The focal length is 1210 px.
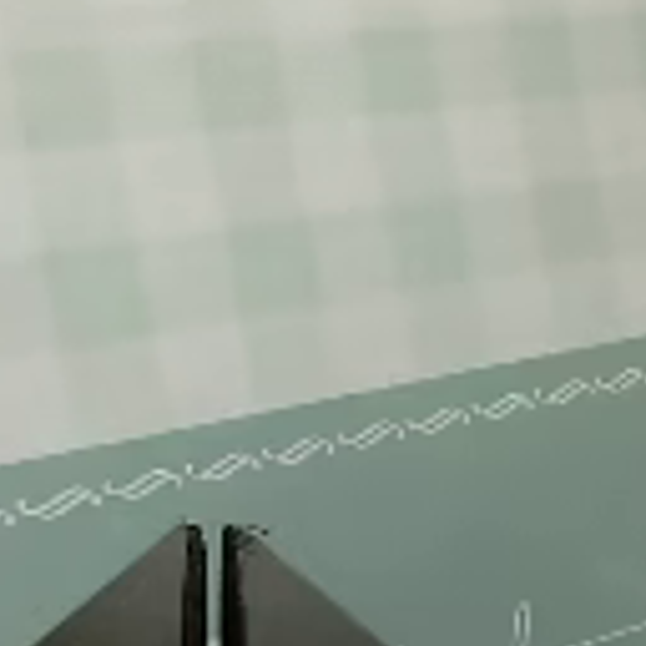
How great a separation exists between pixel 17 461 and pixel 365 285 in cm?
16.9

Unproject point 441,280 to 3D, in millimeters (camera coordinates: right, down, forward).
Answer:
(52, -19, 543)

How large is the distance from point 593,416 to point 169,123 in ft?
0.78

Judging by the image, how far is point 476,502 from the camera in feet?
1.77

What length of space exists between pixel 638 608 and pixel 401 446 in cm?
14.6

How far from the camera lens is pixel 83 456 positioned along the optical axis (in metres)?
0.46

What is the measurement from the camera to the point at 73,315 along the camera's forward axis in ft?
1.52

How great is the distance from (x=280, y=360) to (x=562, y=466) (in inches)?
5.85

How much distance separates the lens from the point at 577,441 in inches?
22.32

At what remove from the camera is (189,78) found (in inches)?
19.66

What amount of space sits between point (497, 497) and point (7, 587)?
0.22 m

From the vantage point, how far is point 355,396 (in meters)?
0.52

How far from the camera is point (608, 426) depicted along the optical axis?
57.6 cm

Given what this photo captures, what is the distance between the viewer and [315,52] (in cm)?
52.8

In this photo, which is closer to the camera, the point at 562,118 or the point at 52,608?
the point at 52,608

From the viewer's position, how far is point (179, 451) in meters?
0.48

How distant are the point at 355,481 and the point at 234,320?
0.09 m

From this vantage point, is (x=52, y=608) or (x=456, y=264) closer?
(x=52, y=608)

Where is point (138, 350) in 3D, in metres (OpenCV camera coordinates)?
(-0.073, 0.011, 0.475)

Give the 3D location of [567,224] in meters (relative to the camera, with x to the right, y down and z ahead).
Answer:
(0.114, -0.046, 0.579)
